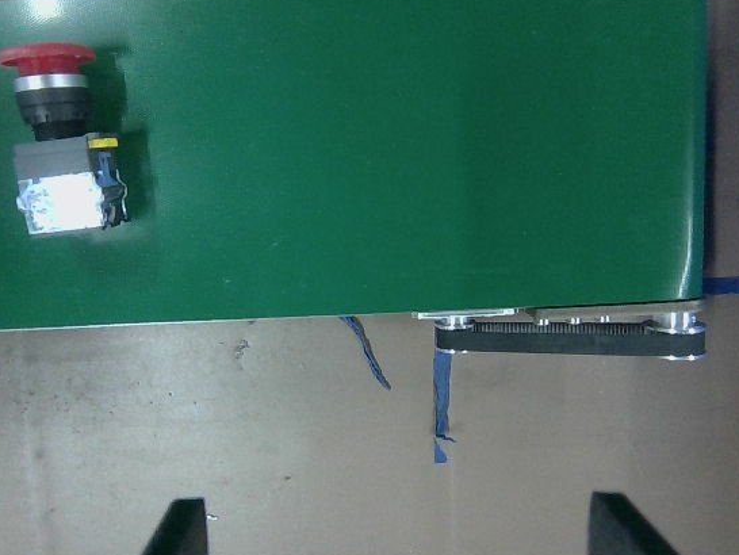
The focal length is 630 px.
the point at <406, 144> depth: 0.283 meters
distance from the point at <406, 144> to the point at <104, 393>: 0.232 meters
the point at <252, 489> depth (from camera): 0.376 meters
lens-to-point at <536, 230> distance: 0.287 meters
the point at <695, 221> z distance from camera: 0.287 meters
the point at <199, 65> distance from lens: 0.279 meters
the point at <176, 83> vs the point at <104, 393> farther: the point at <104, 393>
